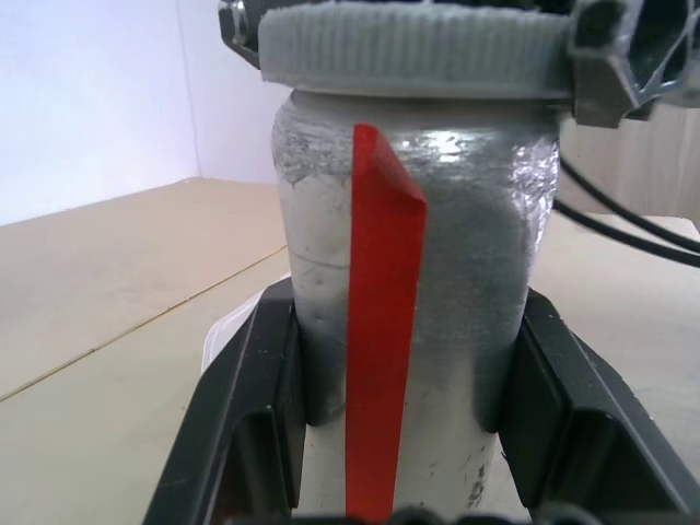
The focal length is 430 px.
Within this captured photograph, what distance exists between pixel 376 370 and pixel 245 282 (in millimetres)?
341

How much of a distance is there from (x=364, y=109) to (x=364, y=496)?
0.211 ft

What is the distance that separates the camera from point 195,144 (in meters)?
0.826

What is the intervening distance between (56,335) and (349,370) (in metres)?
0.311

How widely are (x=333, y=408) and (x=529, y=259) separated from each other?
0.041 metres

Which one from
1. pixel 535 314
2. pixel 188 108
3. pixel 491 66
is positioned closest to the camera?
pixel 491 66

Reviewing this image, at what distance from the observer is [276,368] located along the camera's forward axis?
0.063m

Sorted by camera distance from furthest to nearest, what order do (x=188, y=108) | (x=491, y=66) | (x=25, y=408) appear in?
(x=188, y=108) → (x=25, y=408) → (x=491, y=66)

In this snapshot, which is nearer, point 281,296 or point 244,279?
point 281,296

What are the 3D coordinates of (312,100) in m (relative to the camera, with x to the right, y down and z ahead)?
(-0.006, -0.023, 0.061)

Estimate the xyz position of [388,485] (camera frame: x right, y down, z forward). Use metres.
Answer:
(0.007, 0.039, 0.075)

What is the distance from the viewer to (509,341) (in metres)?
0.070

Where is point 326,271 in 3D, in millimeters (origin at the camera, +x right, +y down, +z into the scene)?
(-4, 1, 64)

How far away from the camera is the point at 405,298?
6.1 centimetres

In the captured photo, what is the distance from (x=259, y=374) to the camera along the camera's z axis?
0.062 metres

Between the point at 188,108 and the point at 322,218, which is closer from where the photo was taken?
the point at 322,218

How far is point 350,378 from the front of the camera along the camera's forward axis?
0.216ft

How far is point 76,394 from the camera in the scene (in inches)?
9.30

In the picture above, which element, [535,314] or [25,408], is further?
[25,408]

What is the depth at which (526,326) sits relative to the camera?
0.073 m

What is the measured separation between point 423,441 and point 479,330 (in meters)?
0.023

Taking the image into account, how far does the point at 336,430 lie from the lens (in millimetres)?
76

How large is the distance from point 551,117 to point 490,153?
0.012 meters
